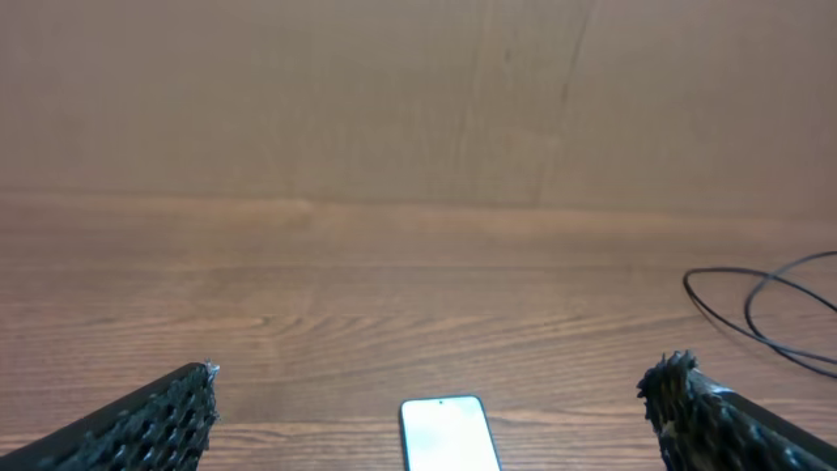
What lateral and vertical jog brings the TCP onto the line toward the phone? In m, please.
right by 0.024 m; down by 0.240 m
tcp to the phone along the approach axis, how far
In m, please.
0.183 m
